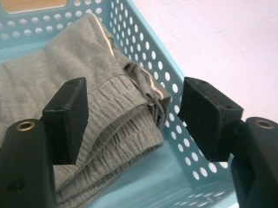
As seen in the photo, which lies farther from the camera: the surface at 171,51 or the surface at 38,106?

The surface at 171,51 is deeper.

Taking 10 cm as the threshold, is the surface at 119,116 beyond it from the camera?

Yes

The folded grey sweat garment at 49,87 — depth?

Close to 19.8 cm.

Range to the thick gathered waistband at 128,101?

About 17.3 cm.

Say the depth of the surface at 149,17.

It's 34.7 cm away.

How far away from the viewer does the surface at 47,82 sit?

About 20.4 cm from the camera.

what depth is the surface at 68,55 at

I'd say 21.2 cm.

